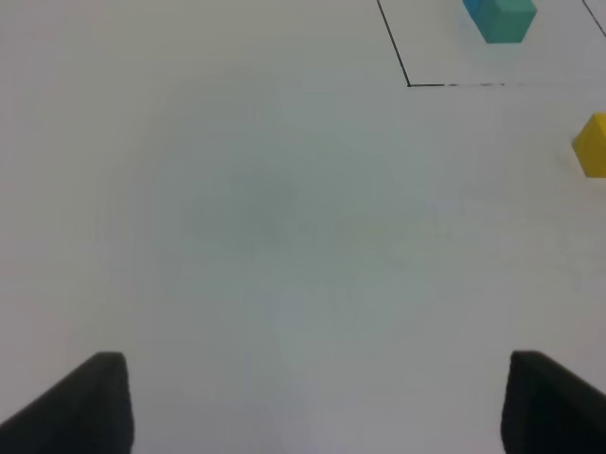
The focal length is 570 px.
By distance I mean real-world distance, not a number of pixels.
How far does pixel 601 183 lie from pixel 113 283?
0.38 meters

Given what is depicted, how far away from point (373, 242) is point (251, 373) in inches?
5.17

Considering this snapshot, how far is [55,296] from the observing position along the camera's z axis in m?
0.37

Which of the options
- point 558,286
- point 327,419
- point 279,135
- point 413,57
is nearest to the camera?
point 327,419

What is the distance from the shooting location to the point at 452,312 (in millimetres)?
388

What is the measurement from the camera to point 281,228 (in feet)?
1.38

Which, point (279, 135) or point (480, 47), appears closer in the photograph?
point (279, 135)

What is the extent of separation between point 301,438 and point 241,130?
253 mm

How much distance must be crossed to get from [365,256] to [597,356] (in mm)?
161

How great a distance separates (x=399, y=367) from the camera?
14.27 inches

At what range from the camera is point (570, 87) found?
54.1cm

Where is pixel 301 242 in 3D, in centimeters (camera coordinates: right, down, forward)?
(0.0, 1.4, 41.4)

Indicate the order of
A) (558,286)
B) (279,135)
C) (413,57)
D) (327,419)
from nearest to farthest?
(327,419), (558,286), (279,135), (413,57)

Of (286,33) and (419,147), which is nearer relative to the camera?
(419,147)

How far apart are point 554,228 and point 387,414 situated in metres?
0.20

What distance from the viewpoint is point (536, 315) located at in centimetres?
39.2

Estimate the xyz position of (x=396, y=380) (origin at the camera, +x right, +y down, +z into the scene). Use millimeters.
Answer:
(58, 97, 357)

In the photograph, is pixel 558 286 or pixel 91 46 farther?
pixel 91 46

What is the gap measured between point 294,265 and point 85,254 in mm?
142

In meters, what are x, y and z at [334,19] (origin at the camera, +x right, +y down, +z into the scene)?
(0.033, -0.205, 0.580)

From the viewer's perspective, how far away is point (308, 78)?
52.2cm

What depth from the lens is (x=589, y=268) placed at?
16.47 inches

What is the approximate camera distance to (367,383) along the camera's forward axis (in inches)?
13.95
